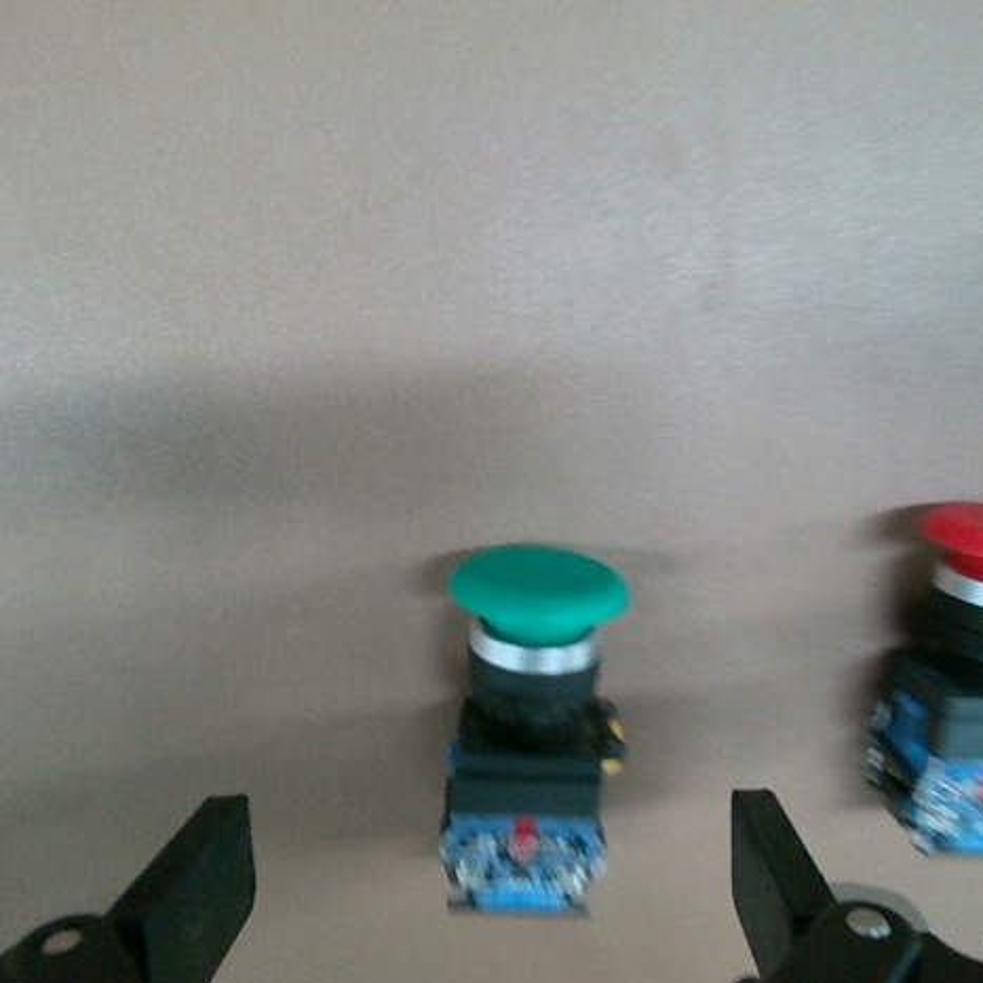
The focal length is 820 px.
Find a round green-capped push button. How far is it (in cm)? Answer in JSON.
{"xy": [543, 595], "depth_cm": 17.4}
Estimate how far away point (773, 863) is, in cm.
12.1
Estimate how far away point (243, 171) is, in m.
0.17
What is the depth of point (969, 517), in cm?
18.2
